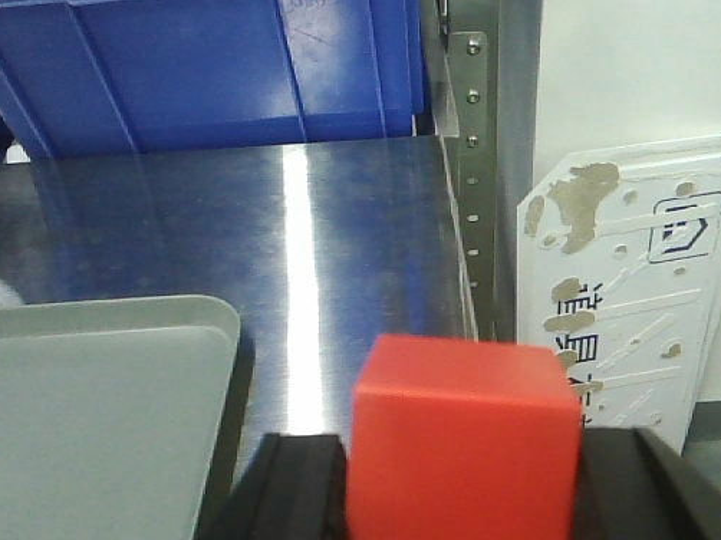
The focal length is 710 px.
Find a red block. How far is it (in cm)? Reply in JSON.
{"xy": [463, 468], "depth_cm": 9.9}
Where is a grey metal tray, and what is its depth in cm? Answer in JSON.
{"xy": [112, 388], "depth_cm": 36.6}
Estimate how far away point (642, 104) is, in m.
0.816
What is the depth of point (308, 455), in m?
0.102
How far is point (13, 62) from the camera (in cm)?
51.5
